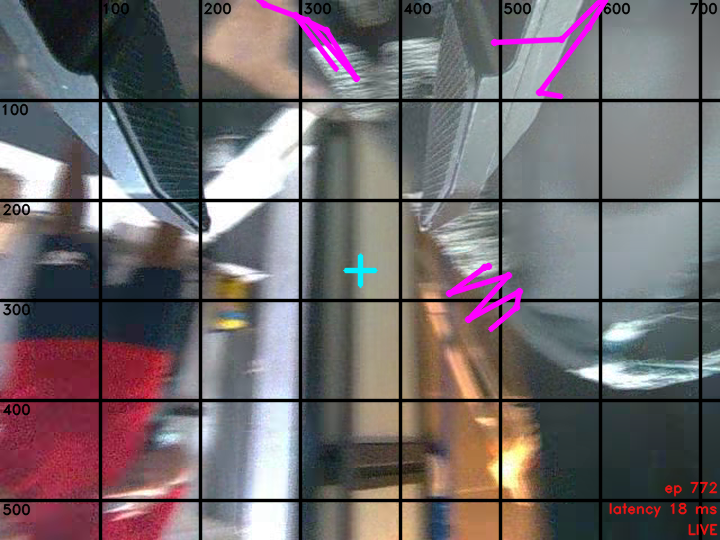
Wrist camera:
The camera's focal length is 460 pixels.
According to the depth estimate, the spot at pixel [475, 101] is 7.1 cm from the camera.
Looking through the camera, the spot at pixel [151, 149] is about 8.0 cm away.
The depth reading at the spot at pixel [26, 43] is 6.3 cm.
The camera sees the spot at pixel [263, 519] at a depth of 103.2 cm.
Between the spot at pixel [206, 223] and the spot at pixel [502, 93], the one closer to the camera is the spot at pixel [502, 93].
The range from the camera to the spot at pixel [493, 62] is 6.7 cm.
